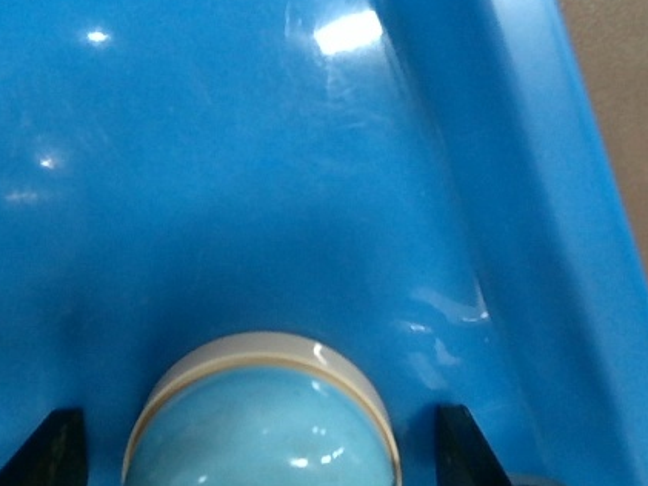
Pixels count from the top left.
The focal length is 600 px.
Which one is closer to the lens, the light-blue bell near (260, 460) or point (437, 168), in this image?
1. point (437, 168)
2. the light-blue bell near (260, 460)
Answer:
2. the light-blue bell near (260, 460)
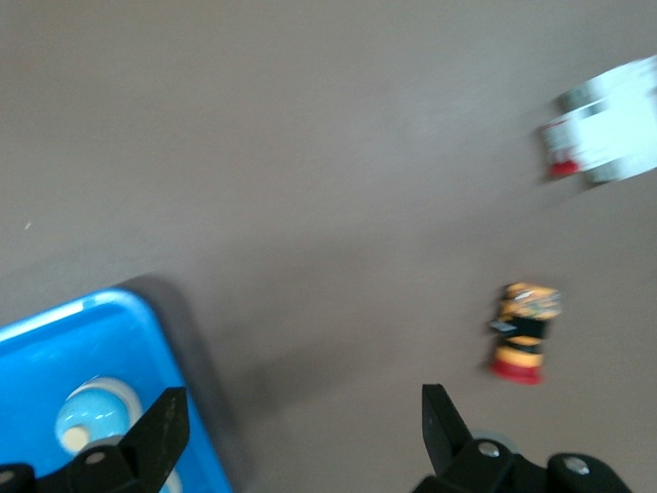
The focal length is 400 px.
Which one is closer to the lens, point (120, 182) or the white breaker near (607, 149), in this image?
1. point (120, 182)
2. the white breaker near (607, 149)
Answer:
2. the white breaker near (607, 149)
